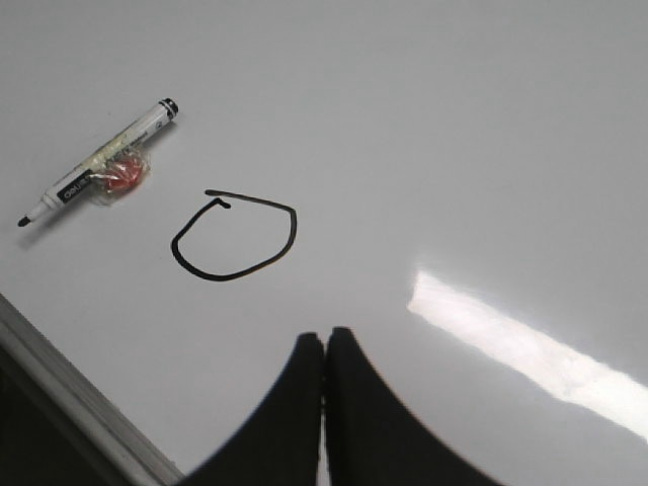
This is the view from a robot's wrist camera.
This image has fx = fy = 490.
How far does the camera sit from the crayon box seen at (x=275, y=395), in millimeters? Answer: I don't see the crayon box anywhere in the frame.
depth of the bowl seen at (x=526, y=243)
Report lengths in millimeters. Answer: This photo doesn't show any bowl.
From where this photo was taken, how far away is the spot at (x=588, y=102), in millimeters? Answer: 387 millimetres.
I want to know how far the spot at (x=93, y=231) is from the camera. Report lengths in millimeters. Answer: 360 millimetres.
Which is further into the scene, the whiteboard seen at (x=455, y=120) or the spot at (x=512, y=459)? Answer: The whiteboard seen at (x=455, y=120).
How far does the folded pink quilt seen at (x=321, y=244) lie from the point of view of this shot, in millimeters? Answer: This image doesn't seem to have a folded pink quilt in it.
